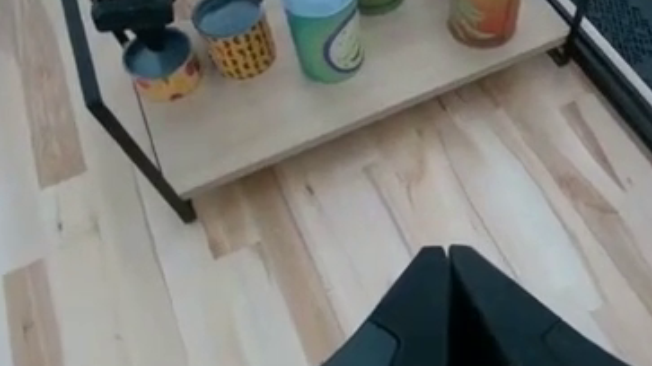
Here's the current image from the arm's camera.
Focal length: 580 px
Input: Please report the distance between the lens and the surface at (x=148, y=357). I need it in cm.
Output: I'd estimate 49.2 centimeters.
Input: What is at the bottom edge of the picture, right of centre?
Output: It is a black two-fingered gripper.
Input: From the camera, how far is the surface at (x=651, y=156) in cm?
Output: I'd estimate 51.1 centimeters.
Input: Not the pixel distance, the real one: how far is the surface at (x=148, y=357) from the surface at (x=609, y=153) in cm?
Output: I'd say 44.2 centimeters.
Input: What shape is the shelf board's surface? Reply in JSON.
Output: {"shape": "rectangular"}
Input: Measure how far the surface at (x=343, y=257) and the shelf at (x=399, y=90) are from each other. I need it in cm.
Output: Looks like 16.0 centimeters.
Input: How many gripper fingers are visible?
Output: Two fingers
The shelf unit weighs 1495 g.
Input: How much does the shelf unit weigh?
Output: The shelf unit weighs 1495 g.
